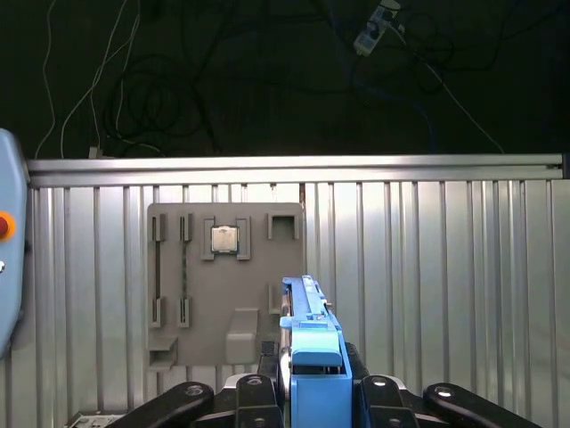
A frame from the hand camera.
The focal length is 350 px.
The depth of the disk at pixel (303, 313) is 16 centimeters.
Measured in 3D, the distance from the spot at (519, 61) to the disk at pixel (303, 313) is 162 centimeters.
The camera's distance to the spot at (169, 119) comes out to 128 centimeters.
